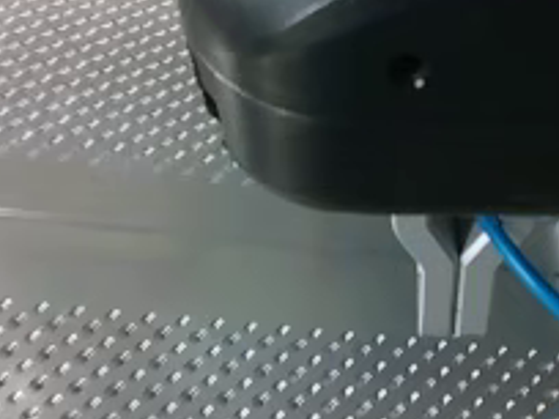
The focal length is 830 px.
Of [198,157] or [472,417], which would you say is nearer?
[472,417]

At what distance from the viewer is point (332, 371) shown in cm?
49.4

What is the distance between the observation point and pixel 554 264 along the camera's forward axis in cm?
56.9

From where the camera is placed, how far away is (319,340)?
0.507m

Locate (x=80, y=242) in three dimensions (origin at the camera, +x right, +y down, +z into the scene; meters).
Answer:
(-0.123, 0.021, 0.543)

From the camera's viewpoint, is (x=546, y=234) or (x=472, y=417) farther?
(x=546, y=234)

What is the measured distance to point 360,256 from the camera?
0.557 meters

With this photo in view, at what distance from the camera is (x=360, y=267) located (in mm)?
549

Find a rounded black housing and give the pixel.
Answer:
[489,56]

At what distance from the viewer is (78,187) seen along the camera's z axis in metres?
0.573

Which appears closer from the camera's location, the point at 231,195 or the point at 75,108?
the point at 231,195

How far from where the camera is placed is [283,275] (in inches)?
21.21

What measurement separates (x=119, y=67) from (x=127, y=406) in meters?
0.289

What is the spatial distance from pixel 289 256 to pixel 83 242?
12.8cm

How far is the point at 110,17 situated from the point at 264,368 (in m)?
0.341

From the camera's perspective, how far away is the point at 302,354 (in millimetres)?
500

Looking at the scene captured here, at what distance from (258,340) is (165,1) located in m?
0.339

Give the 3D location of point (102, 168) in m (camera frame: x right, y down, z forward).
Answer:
(-0.117, -0.027, 0.587)
